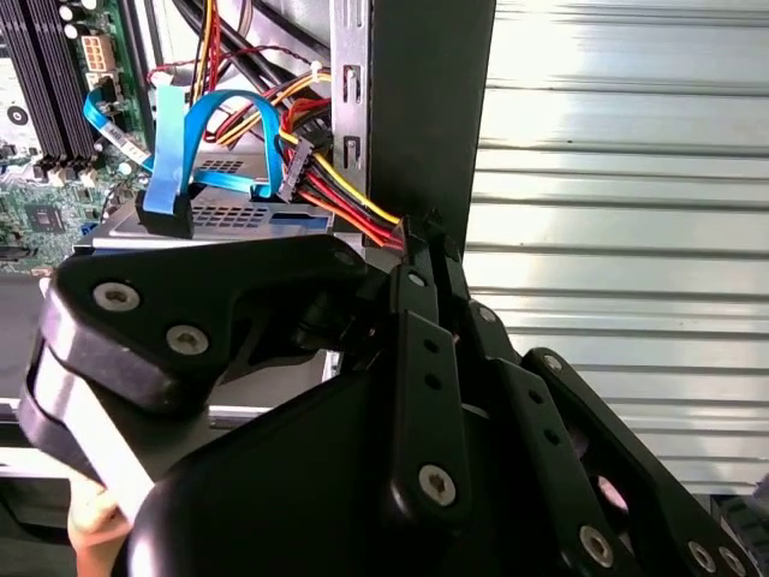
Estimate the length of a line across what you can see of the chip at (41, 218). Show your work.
Real span ≈ 2.3 cm
Edge pixels: (29, 218), (60, 218)
Apparent span = 60 - 29 = 31 px
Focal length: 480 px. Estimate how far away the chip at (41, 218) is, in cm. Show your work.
Distance from the camera = focal length * real span / apparent span = 480 * 2.3 / 31 = 35.6 cm
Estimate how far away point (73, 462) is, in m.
0.08
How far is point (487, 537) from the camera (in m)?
0.07
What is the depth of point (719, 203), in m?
0.35
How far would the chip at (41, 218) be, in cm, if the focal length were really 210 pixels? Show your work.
Distance from the camera = focal length * real span / apparent span = 210 * 2.3 / 31 = 15.6 cm
